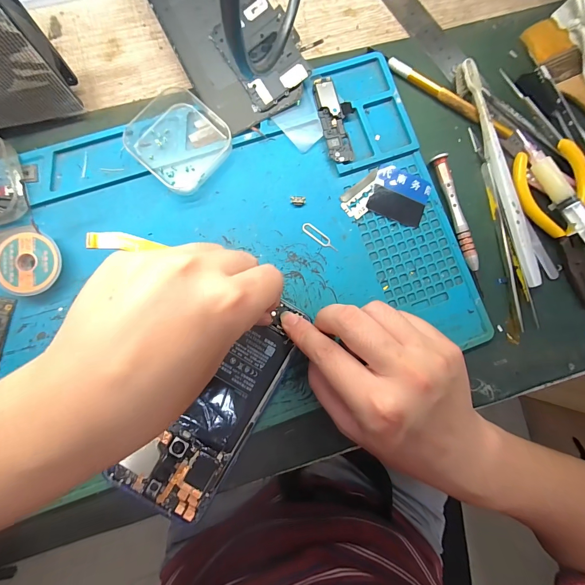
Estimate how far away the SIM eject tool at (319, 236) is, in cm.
23.8
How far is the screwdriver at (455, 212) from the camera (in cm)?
24.1
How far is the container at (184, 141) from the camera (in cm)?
23.4
